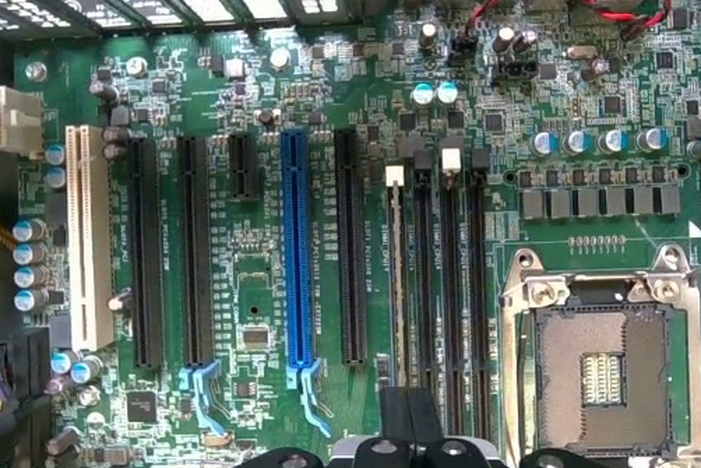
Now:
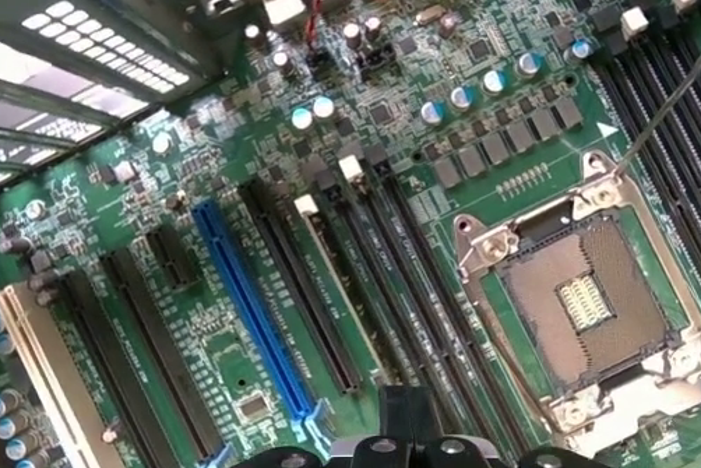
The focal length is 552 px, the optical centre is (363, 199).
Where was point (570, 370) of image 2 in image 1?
[561, 436]
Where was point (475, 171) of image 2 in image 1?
[558, 214]
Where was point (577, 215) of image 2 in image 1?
[632, 297]
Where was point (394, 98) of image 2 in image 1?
[513, 114]
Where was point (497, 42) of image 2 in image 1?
[632, 106]
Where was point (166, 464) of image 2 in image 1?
[155, 354]
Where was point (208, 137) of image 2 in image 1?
[325, 72]
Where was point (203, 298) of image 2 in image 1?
[254, 217]
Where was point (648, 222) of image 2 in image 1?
[694, 334]
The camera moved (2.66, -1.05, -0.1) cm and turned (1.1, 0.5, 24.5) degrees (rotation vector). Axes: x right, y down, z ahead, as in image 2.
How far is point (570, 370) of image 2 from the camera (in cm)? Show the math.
Match in image 1: (561, 436)
Lens distortion: small
Corrected for the turn = (561, 436) rotated by (-1.1, -0.5, -24.5) degrees = (640, 344)
Shift in x = 640 - 570 = 70 px
Pixels from centre = 640 - 363 = 277 px
Depth = (focal length * move right - pixels from centre * move ahead) / shift = (552 * 2.66 - 277 * (-0.1)) / 70 = (1468.32 - (-27.7)) / 70 = 1496.02 / 70 = 21.4 cm
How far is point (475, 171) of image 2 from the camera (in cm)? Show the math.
Match in image 1: (558, 214)
Lens distortion: small
Corrected for the turn = (558, 214) rotated by (-1.1, -0.5, -24.5) degrees = (544, 143)
Shift in x = 544 - 475 = 69 px
Pixels from centre = 544 - 363 = 181 px
Depth = (focal length * move right - pixels from centre * move ahead) / shift = (552 * 2.66 - 181 * (-0.1)) / 69 = (1468.32 - (-18.1)) / 69 = 1486.42 / 69 = 21.5 cm
